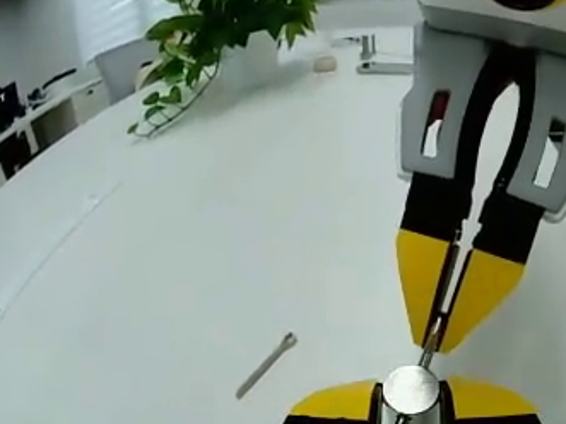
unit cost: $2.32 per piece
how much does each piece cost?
$2.32 per piece
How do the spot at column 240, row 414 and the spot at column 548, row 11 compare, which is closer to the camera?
the spot at column 548, row 11
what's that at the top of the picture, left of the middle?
it's a green leafy plant with a stem trailing down over the table.
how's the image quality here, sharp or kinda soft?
it's fairly soft and a bit blurry, especially in the background.
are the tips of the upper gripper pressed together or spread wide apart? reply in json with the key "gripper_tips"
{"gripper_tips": "pressed together"}
